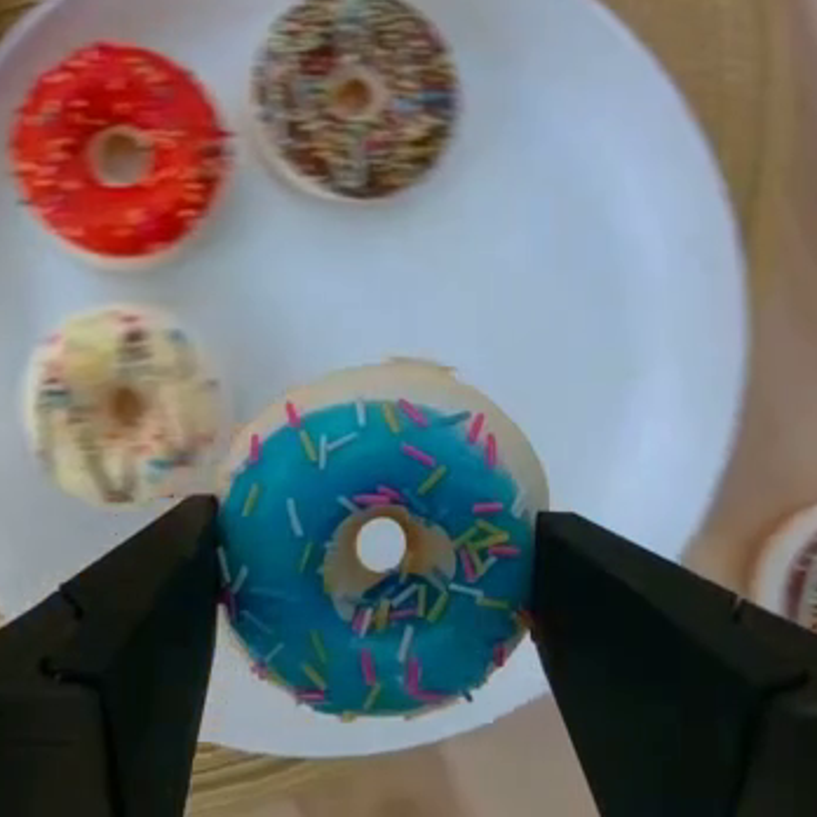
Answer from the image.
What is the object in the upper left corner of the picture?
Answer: A red donut with sprinkles
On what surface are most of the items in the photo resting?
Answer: Most of the items are resting on a round white plate.
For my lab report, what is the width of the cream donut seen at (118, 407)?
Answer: 0.044 m
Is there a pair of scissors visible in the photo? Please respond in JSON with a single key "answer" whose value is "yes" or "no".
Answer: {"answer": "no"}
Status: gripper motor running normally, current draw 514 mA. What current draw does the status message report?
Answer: 514 mA
